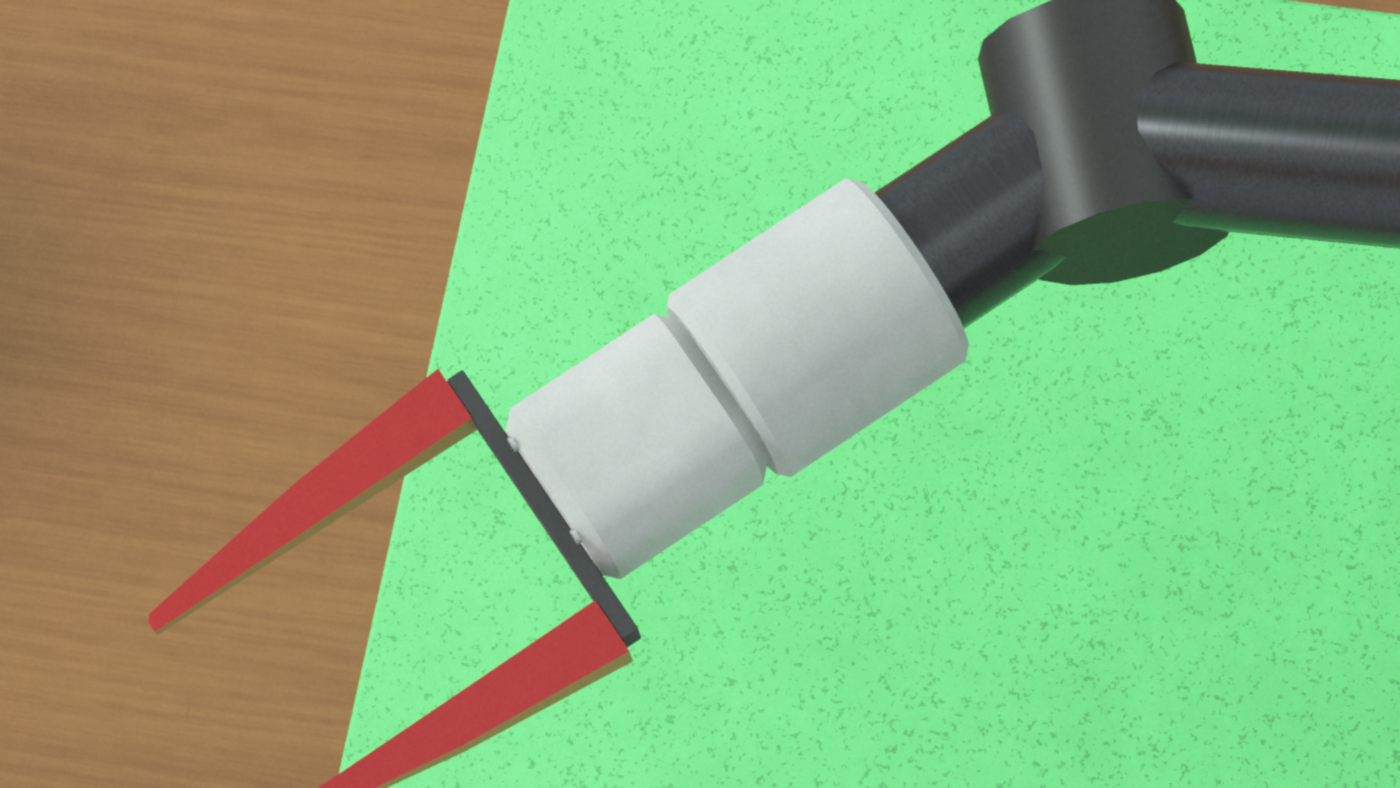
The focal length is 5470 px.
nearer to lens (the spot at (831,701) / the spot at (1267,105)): The spot at (1267,105)
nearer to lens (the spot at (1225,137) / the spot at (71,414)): The spot at (1225,137)
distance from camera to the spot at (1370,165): 158 centimeters
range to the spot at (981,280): 162 centimeters
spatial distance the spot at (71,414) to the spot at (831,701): 113 centimeters
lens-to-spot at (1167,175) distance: 161 centimeters
